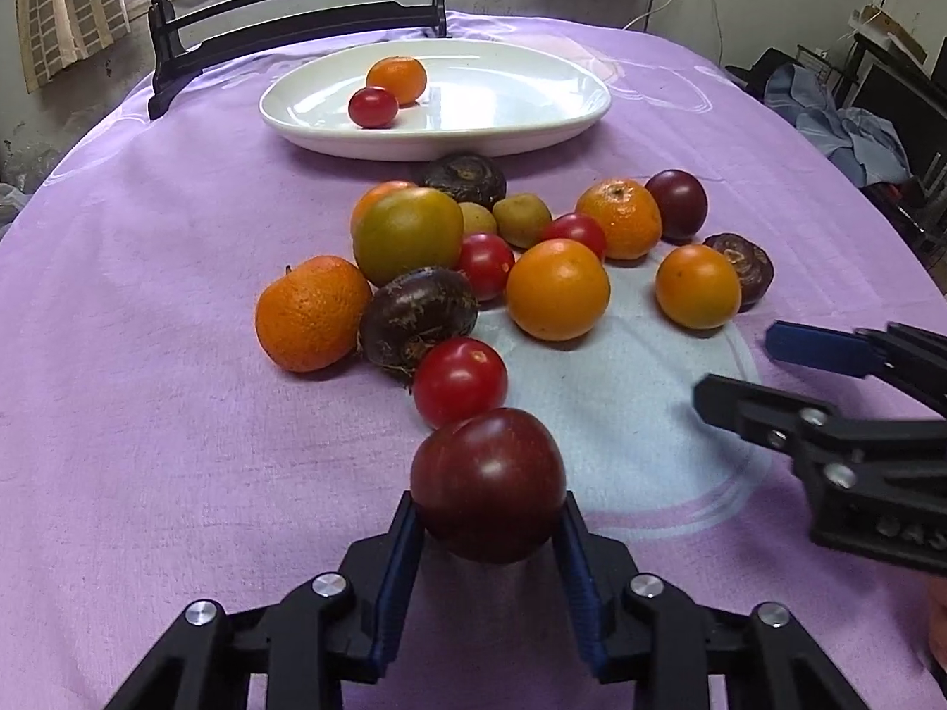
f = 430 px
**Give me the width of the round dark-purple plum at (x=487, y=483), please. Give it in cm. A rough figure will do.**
Approximately 4 cm

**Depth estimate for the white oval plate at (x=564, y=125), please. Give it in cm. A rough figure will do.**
Approximately 20 cm

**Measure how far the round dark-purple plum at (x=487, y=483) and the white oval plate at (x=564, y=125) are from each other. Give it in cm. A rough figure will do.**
Approximately 21 cm

